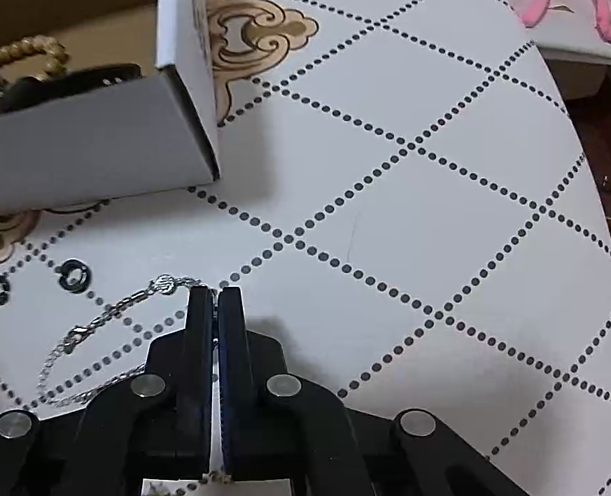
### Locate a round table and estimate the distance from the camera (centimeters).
(463, 160), 17 cm

